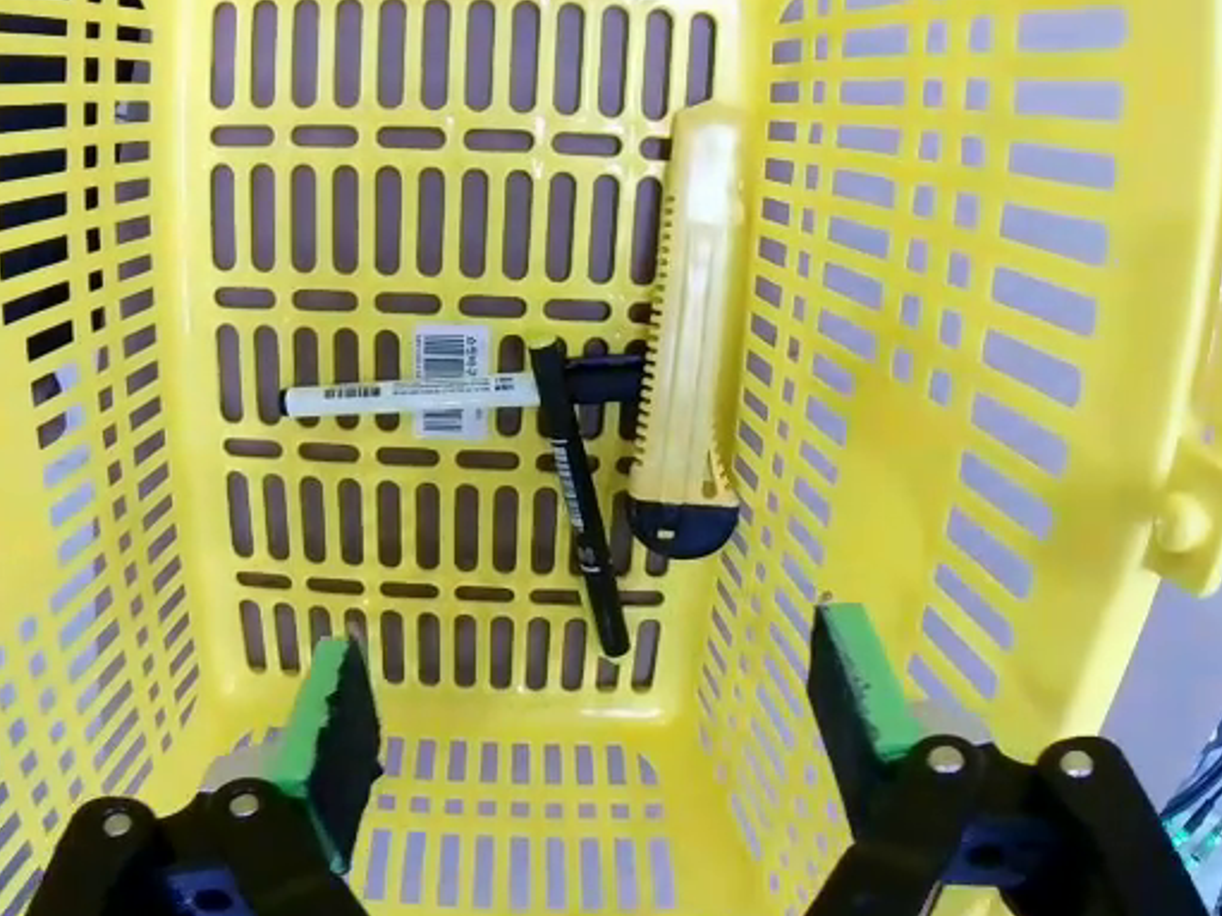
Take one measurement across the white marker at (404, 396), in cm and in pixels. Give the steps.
Real size ≈ 8.4 cm
Opposite edges: (282, 404), (533, 389)
Size in pixels = √((533 − 282)² + (404 − 389)²) = 251 px
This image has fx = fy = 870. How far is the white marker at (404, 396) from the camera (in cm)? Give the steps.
Distance = focal length × real size ÷ size in pixels = 870 × 8.4 ÷ 251 = 29.1 cm
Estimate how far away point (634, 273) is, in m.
0.28
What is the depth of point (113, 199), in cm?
23.2
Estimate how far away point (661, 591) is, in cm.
31.4
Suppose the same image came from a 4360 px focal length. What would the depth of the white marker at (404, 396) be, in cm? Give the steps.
Distance = focal length × real size ÷ size in pixels = 4360 × 8.4 ÷ 251 = 145.9 cm
